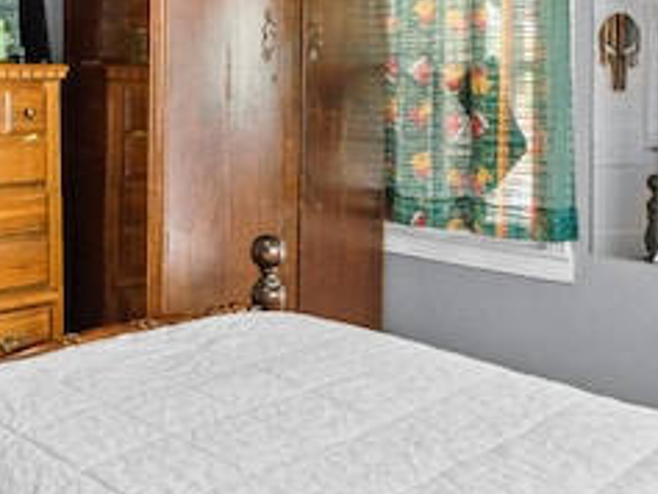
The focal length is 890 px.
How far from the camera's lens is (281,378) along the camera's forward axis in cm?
171

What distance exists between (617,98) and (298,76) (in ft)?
3.51

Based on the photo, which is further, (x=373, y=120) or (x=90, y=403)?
(x=373, y=120)

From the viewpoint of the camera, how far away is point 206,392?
160cm

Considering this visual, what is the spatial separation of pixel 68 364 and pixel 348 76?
203cm

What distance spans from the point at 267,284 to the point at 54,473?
1066 millimetres

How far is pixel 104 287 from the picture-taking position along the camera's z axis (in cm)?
306

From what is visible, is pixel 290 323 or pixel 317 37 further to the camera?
pixel 317 37

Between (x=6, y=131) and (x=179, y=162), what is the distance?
562mm

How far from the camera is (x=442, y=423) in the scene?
1.55 meters

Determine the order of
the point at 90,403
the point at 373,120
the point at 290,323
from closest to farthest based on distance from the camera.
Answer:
1. the point at 90,403
2. the point at 290,323
3. the point at 373,120

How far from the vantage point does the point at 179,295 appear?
2.94 m

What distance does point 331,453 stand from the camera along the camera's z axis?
139cm

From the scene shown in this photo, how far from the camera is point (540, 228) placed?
10.7 ft

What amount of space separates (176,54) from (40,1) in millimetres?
710

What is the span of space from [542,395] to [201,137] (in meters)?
1.57

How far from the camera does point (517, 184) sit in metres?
3.30

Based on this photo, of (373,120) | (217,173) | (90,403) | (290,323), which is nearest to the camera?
(90,403)

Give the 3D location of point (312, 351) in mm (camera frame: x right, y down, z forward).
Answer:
(-43, 204, 1872)

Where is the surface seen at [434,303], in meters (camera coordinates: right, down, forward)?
(0.39, 0.20, 3.63)

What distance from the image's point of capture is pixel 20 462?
1.31 m

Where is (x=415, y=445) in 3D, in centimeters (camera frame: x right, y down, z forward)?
(12, 29, 145)

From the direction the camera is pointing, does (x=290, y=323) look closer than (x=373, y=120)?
Yes
